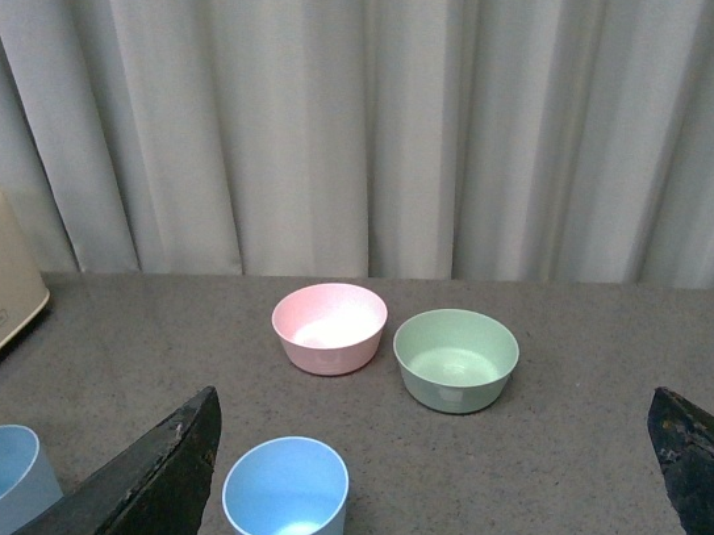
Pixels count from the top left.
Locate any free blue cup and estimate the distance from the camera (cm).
(285,506), 37.4 cm
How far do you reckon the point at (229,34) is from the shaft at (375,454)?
not in this picture
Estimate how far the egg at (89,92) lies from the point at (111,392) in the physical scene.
no egg visible
